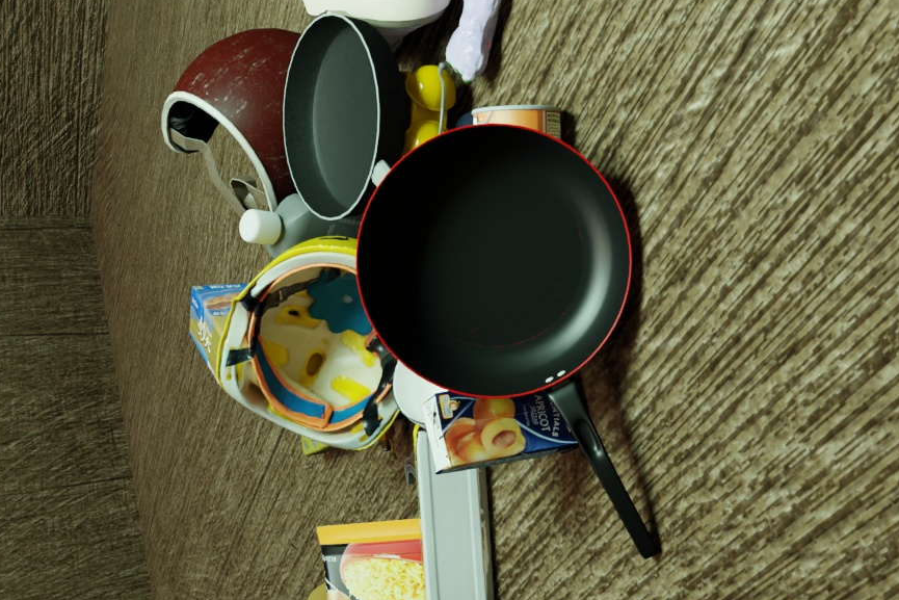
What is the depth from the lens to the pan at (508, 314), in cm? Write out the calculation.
Edge pixels: (440, 134), (652, 556)
True size across the line of sight ≈ 36.7 cm
Apparent size = √((652 - 440)² + (556 - 134)²) = 472 px
Focal length ≈ 950 px
Distance = focal length · true size / apparent size = 950 · 36.7 / 472 = 73.9 cm
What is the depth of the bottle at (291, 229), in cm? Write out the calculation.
Edge pixels: (253, 243), (358, 216)
True size across the line of sight ≈ 12.3 cm
Apparent size = √((358 - 253)² + (243 - 216)²) = 108 px
Distance = focal length · true size / apparent size = 950 · 12.3 / 108 = 108.2 cm
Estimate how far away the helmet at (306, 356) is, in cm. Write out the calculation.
Edge pixels: (326, 237), (326, 445)
True size across the line of sight ≈ 22.4 cm
Apparent size = 445 - 237 = 208 px
Distance = focal length · true size / apparent size = 950 · 22.4 / 208 = 102.3 cm
